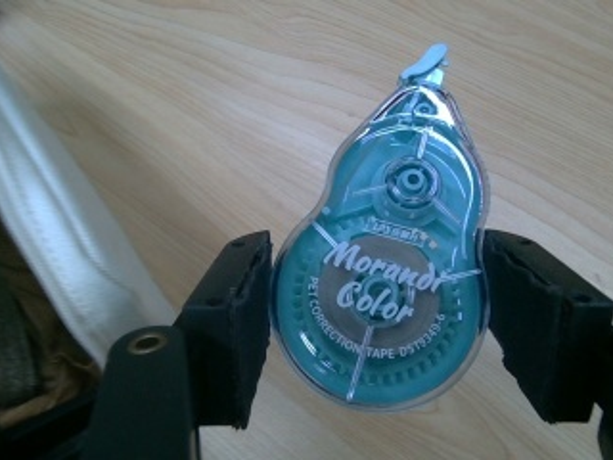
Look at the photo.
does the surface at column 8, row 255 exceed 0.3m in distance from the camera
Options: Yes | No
No
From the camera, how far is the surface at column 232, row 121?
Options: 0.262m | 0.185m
0.262m
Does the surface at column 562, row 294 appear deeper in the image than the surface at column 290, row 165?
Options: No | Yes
No
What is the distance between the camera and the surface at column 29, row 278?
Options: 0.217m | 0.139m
0.217m
